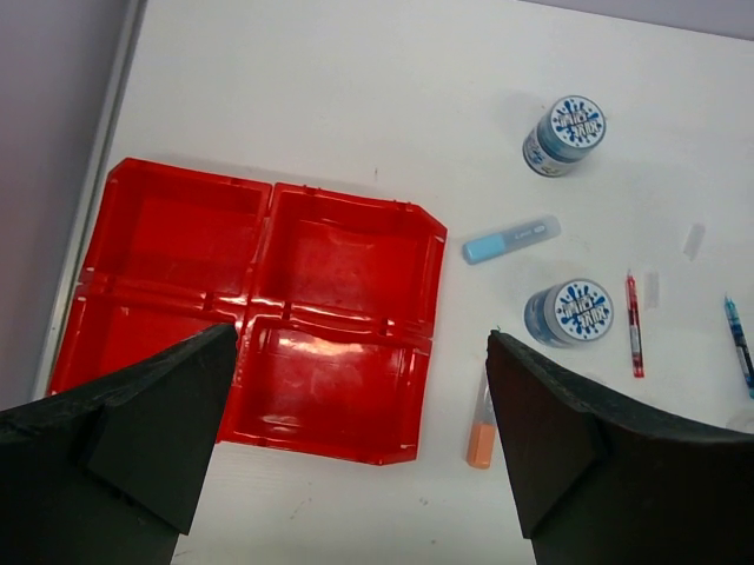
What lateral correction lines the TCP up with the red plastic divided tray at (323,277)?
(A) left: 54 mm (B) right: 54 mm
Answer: A
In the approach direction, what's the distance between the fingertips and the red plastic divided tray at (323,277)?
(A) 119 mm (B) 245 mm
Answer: B
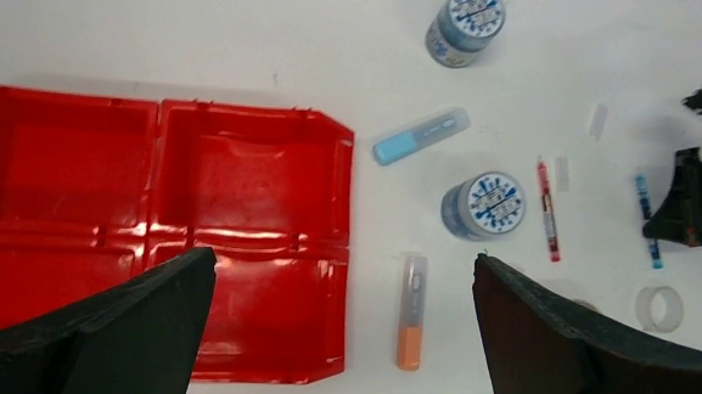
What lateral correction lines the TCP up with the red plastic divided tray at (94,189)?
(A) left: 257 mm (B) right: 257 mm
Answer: A
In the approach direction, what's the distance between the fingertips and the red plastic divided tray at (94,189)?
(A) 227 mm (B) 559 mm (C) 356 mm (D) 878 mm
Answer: A
